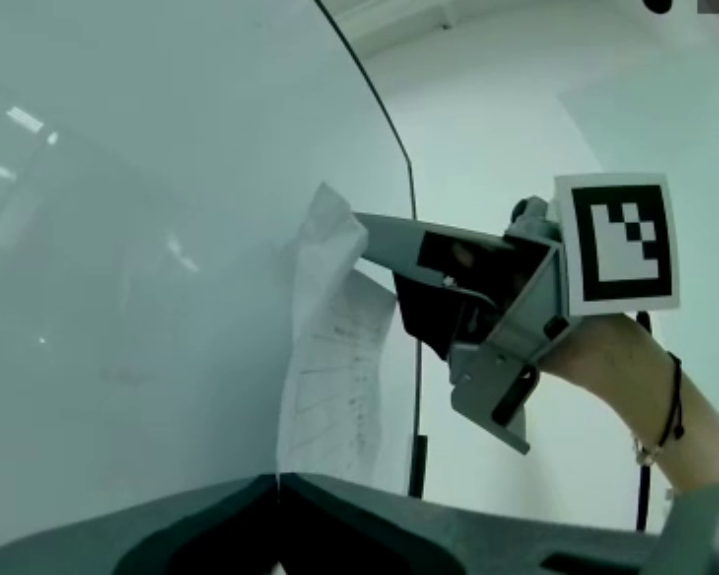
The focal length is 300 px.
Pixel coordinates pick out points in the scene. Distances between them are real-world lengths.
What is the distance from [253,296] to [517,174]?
1348mm

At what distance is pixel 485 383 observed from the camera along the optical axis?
173mm

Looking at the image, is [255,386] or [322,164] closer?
[255,386]

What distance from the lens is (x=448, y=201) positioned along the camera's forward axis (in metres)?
1.247

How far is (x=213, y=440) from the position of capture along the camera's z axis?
0.108 meters

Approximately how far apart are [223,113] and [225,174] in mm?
44

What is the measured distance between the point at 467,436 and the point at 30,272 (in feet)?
3.295

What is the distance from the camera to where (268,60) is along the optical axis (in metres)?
0.218

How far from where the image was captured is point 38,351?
0.053 m

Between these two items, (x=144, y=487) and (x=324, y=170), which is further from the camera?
(x=324, y=170)

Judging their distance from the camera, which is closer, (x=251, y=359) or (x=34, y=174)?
(x=34, y=174)

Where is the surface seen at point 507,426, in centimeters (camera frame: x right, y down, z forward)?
(9.6, 8.2, 17.4)

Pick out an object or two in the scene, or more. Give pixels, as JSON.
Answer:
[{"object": "paper", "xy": [339, 361]}]

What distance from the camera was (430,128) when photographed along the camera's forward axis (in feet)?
4.763

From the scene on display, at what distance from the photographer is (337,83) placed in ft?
1.199

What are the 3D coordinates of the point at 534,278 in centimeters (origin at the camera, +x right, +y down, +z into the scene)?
(8.4, -0.6, 14.2)

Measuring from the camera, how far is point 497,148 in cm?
128.5

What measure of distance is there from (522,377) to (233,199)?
191 mm
